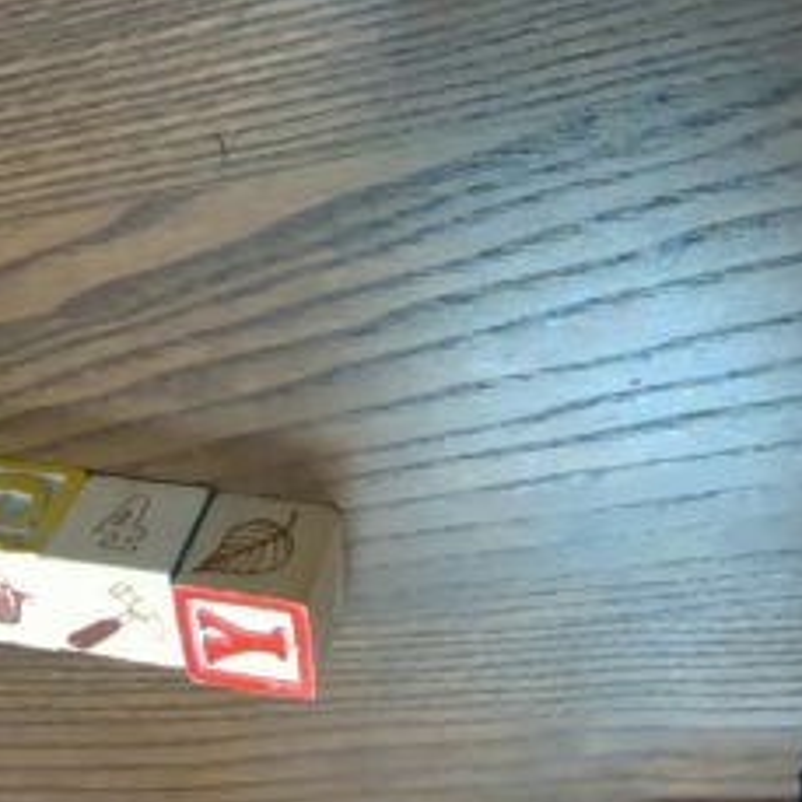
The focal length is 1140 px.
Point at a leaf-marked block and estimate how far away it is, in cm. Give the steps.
Position in the image: (267, 562)
Edge pixels: (246, 692), (270, 501)
Size in pixels = √((270 - 246)² + (692 - 501)²) = 193 px
Physical size ≈ 4.2 cm
Depth = focal length · physical size / size in pixels = 1140 · 4.2 / 193 = 24.8 cm
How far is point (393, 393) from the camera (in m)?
0.23
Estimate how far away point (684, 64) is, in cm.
18.3
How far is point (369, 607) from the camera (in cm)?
27.0
